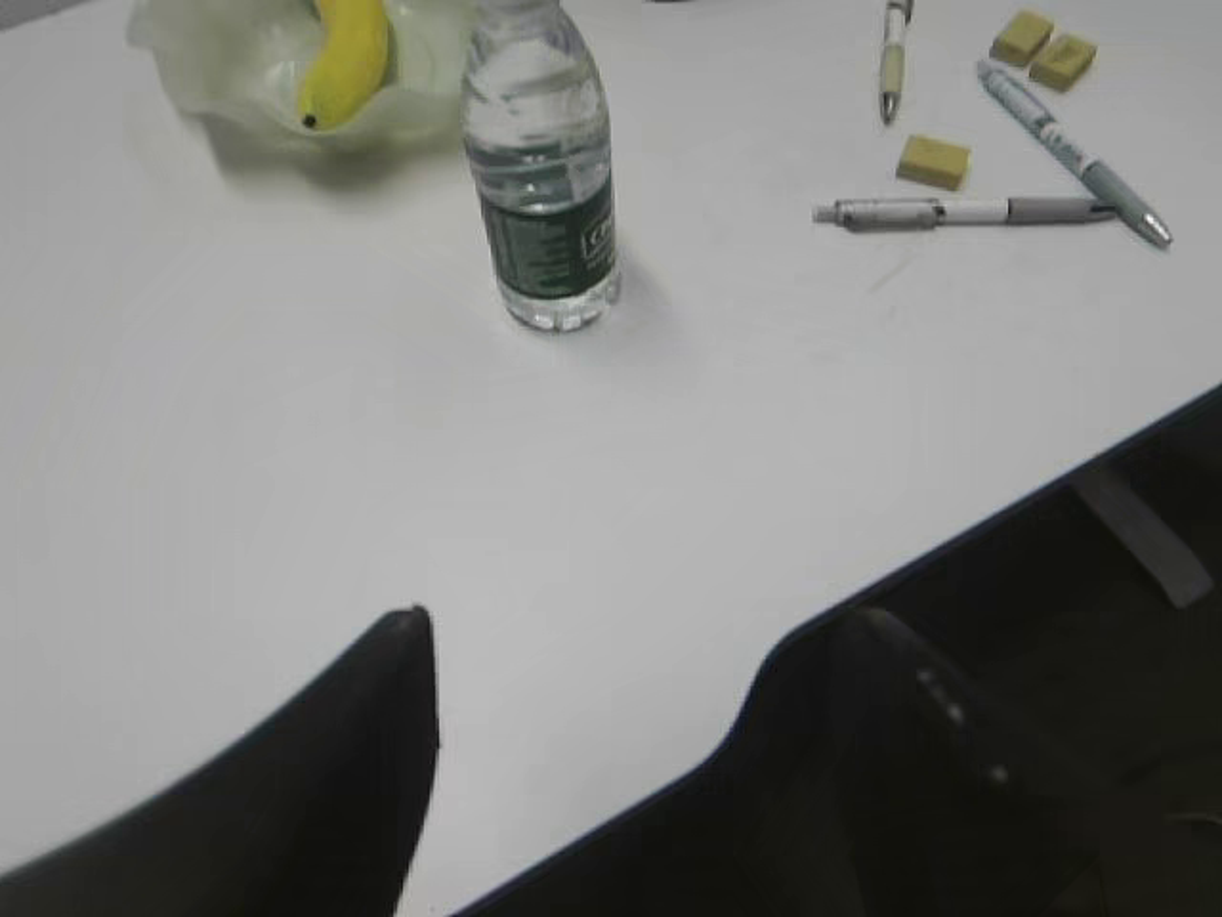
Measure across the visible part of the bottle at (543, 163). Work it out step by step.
Actual size ≈ 5.5 cm
Edge pixels: (472, 168), (609, 160)
Size in the image = √((609 - 472)² + (168 - 160)²) = 137 px
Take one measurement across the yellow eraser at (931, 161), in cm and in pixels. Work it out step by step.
Actual size ≈ 3.1 cm
Edge pixels: (904, 154), (965, 171)
Size in the image = √((965 - 904)² + (171 - 154)²) = 63 px
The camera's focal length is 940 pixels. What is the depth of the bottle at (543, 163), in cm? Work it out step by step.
Depth = focal length · actual size / size in the image = 940 · 5.5 / 137 = 37.7 cm
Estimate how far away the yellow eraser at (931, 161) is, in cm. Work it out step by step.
Depth = focal length · actual size / size in the image = 940 · 3.1 / 63 = 46.3 cm
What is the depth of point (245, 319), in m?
0.458
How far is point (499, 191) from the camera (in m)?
0.374
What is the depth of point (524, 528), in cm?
38.9
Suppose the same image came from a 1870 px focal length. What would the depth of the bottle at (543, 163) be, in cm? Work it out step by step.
Depth = focal length · actual size / size in the image = 1870 · 5.5 / 137 = 75.1 cm
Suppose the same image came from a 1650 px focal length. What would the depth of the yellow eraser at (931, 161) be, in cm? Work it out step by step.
Depth = focal length · actual size / size in the image = 1650 · 3.1 / 63 = 81.2 cm
